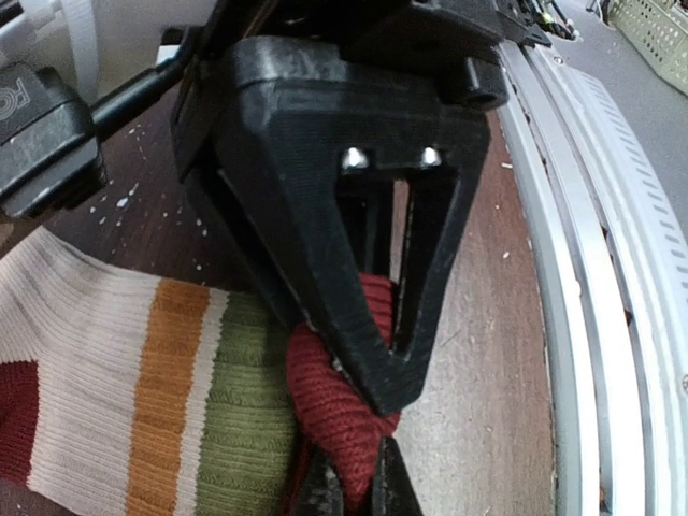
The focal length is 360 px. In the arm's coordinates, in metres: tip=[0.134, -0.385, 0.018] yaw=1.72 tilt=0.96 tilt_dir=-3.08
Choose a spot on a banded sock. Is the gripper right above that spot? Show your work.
Banded sock: at (144, 392)
Going straight down, the gripper lands at: (353, 453)
Gap right in the picture ≈ -0.067 m
Gap up in the picture ≈ 0.013 m
Picture right, in the arm's axes = (cos(yaw), sin(yaw)) = (cos(1.72), sin(1.72)) = (-0.149, 0.989)
Picture up, in the arm's axes = (-sin(yaw), cos(yaw)) = (-0.989, -0.149)
Move = gap right × picture right + gap up × picture up = -0.067 × (-0.149, 0.989) + 0.013 × (-0.989, -0.149) = (-0.003, -0.068) m
Goal = tip + move = (0.134, -0.385) + (-0.003, -0.068) = (0.131, -0.453) m
Distance to move = √((-0.003)² + (-0.068)²) = 0.068 m
Lined up (within 0.02 m)? 0.068 ≥ 0.02, so no
